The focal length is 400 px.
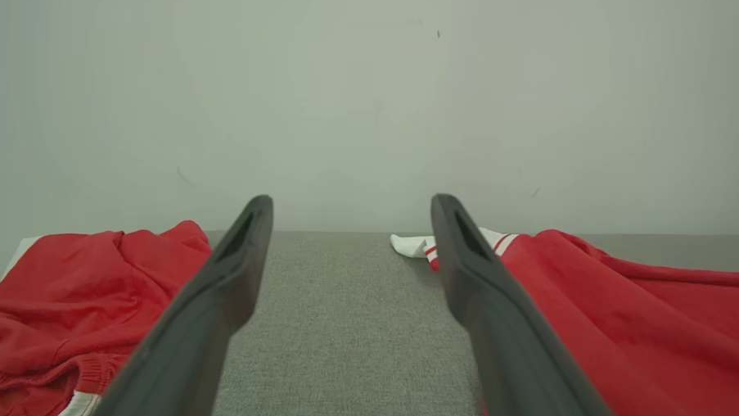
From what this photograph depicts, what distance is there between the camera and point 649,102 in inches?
24.51

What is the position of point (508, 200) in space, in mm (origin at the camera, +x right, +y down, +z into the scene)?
(231, -14, 671)

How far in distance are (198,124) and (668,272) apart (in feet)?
2.02

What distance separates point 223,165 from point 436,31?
390 millimetres

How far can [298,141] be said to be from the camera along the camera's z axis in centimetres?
62.1

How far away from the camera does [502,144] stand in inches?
25.17

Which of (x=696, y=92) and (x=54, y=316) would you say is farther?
(x=696, y=92)

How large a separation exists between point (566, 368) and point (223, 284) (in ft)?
0.21

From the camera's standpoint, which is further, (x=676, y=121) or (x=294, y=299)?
(x=676, y=121)

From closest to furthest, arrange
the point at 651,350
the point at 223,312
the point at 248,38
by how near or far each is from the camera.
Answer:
the point at 223,312 < the point at 651,350 < the point at 248,38

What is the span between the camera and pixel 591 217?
0.69 metres

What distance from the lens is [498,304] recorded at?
75 millimetres

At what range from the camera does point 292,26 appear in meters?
0.56

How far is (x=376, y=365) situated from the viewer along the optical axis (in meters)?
0.29

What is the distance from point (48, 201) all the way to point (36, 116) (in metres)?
0.14

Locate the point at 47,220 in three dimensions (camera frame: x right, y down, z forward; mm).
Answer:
(-558, 23, 637)

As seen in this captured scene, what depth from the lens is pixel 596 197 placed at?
0.67 meters

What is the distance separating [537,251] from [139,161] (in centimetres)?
59.3

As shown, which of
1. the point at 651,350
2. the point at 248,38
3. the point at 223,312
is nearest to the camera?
the point at 223,312

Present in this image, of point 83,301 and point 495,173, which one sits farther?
point 495,173

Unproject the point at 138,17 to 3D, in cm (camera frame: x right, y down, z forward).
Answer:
(-33.9, -28.0, 54.3)

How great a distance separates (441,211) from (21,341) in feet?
1.07

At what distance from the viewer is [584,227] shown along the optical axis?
69.1 centimetres
